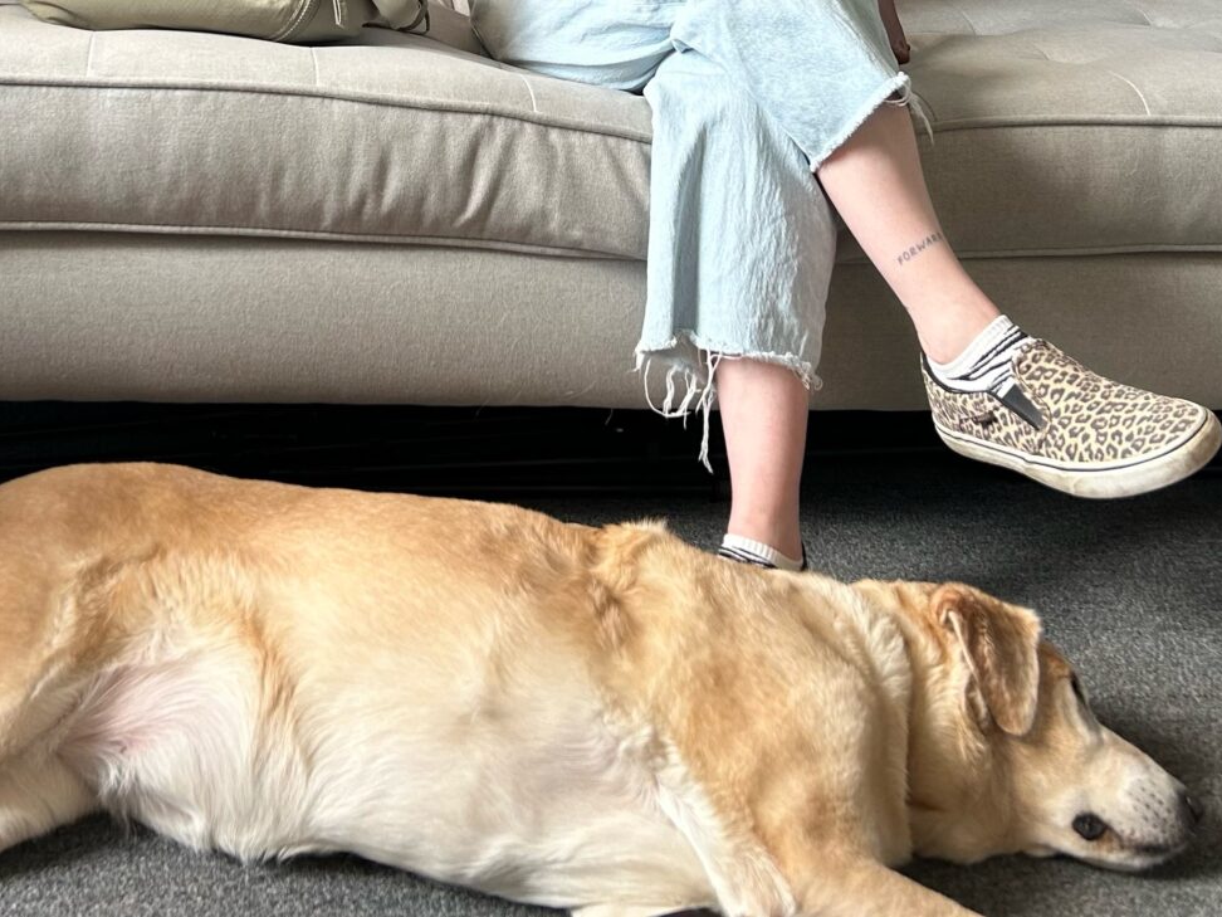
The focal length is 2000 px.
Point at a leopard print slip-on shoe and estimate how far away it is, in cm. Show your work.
Position in the image: (1074, 428)
Endpoints: (929, 404), (1221, 444)
Size in the image = sqrt((1221 - 929)^2 + (444 - 404)^2) = 295 px
True size: about 24.4 cm
Depth = focal length * true size / size in the image = 2000 * 24.4 / 295 = 165.4 cm
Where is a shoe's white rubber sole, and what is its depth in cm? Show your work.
Position in the image: (1100, 473)
Endpoints: (939, 438), (1212, 459)
Size in the image = sqrt((1212 - 939)^2 + (459 - 438)^2) = 274 px
True size: about 22.2 cm
Depth = focal length * true size / size in the image = 2000 * 22.2 / 274 = 162.0 cm
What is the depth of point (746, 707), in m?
1.429
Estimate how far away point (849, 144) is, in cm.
176.1
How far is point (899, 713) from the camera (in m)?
1.495
